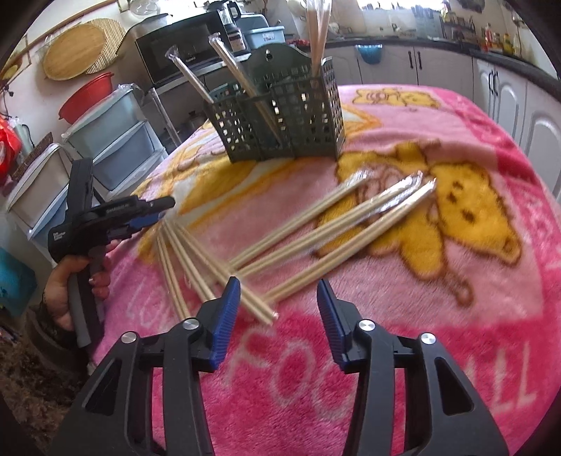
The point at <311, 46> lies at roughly 15.6cm from the camera.
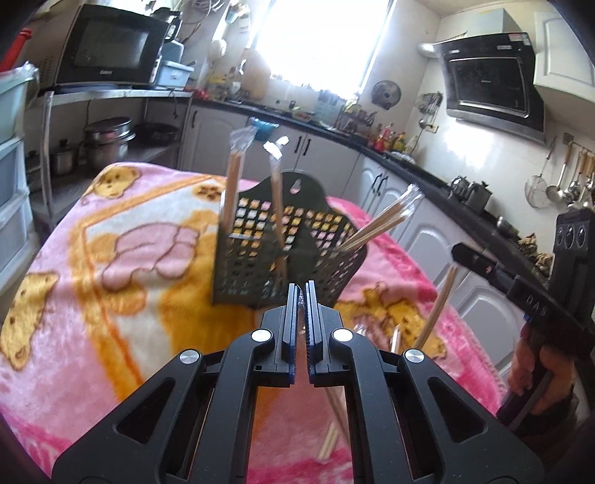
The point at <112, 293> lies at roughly 21.0cm from the camera.
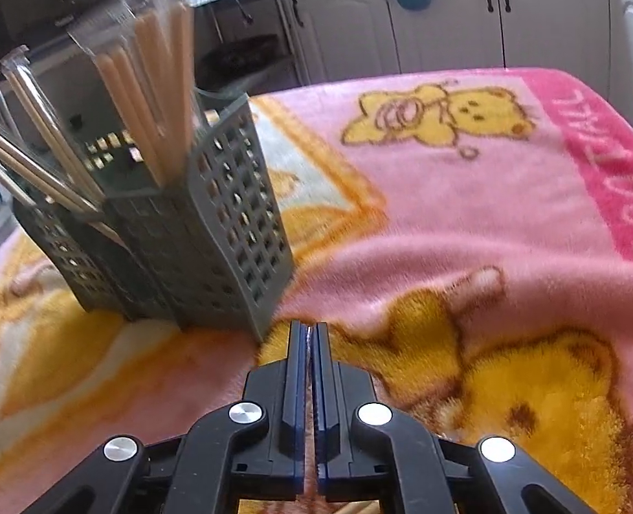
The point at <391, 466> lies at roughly 6.7cm from the camera.
